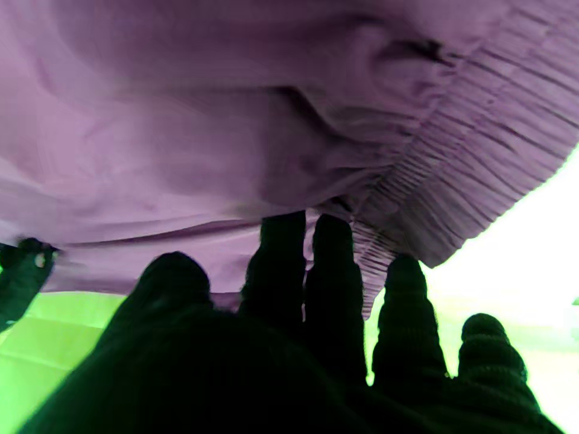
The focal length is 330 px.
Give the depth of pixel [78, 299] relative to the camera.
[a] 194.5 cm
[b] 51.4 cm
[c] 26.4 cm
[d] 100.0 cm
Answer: b
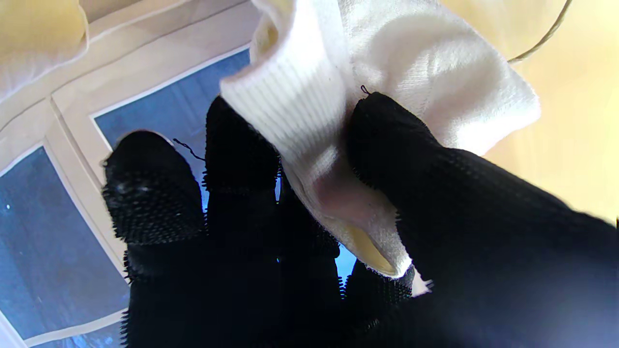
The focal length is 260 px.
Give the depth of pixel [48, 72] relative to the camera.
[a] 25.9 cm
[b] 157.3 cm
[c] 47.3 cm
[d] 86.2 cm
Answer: a
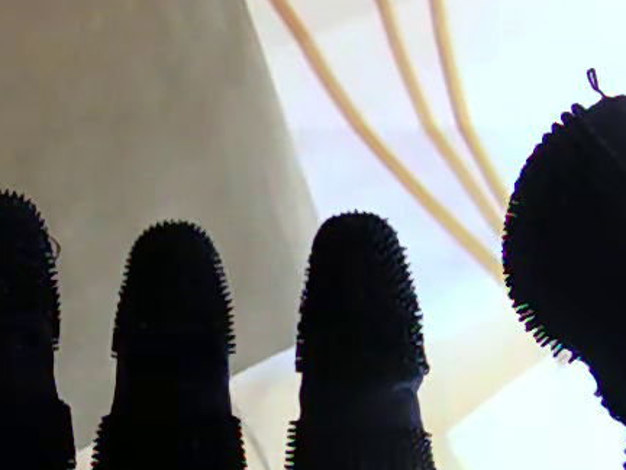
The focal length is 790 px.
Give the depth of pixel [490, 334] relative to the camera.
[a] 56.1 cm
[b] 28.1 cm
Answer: a
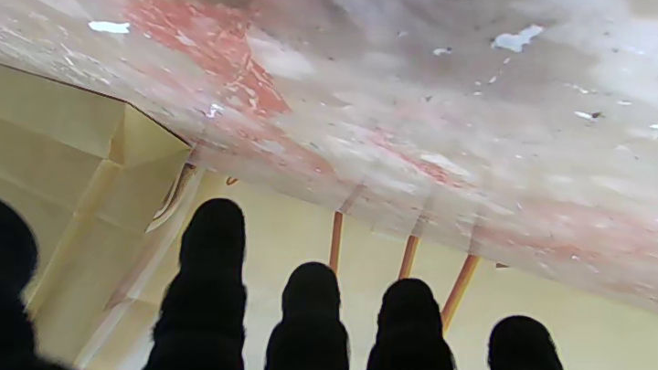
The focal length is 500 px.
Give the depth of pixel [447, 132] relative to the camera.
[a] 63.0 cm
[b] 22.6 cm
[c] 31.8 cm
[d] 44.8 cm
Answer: b
